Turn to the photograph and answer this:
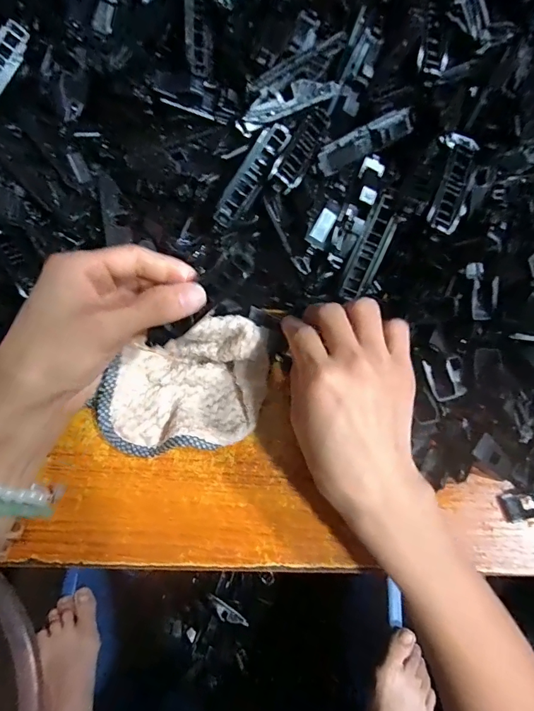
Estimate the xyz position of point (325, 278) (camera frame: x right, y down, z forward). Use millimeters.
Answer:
(42, -55, 305)

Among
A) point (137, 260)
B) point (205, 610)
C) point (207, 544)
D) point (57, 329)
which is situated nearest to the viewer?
point (57, 329)

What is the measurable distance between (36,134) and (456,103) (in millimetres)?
305

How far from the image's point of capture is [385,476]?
0.737ft

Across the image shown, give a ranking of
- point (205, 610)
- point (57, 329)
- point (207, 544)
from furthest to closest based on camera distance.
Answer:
point (205, 610) → point (207, 544) → point (57, 329)

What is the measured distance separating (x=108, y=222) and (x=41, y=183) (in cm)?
5.7

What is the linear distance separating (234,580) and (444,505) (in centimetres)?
55.7

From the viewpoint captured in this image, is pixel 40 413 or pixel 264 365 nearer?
pixel 40 413

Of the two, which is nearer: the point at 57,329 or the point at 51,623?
the point at 57,329

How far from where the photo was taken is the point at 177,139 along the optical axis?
31.9 centimetres

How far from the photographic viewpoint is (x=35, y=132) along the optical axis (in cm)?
31.1

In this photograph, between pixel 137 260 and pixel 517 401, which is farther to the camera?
pixel 517 401

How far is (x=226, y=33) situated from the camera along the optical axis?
0.292 metres

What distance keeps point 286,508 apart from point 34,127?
330 mm

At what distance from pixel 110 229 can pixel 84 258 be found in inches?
4.16

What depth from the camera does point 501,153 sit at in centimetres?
30.1

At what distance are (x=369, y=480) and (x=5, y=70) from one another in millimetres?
378

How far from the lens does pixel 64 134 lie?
29.8 centimetres

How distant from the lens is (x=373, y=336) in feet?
0.789

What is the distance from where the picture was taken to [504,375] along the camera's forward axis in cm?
29.1

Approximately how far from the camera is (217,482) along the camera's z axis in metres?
0.292

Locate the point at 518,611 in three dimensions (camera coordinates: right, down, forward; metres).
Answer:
(0.398, 0.405, 0.668)

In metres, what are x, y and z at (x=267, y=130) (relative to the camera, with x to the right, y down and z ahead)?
(0.000, -0.150, 0.282)
